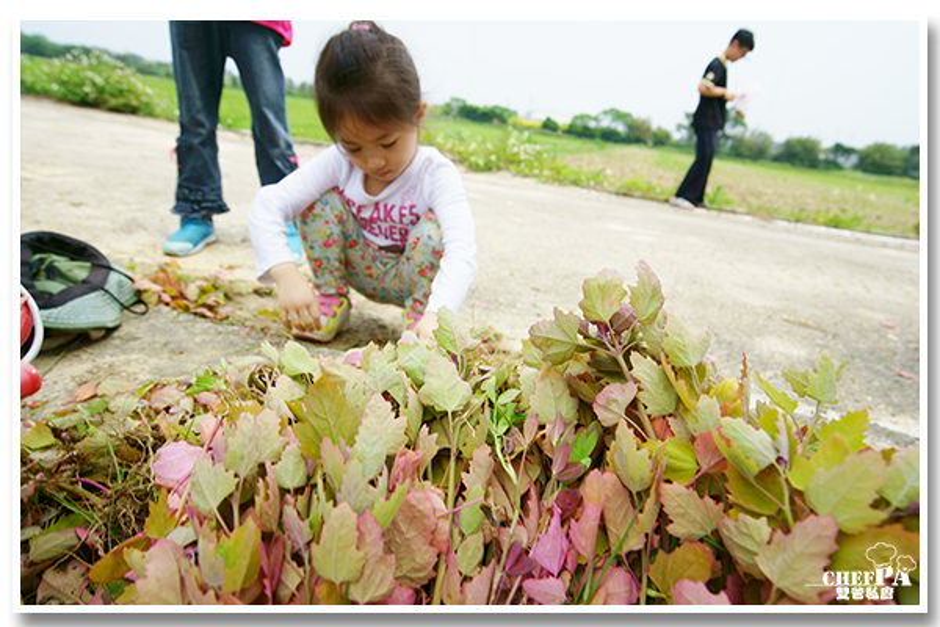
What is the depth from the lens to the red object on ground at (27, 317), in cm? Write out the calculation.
Edge pixels: (24, 295), (23, 345)
Real size parallel to the image plane ≈ 11.7 cm
Size in the image = √((24 − 23)² + (345 − 295)²) = 50 px
Focal length ≈ 520 px
Distance = focal length × real size / size in the image = 520 × 11.7 / 50 = 121.7 cm
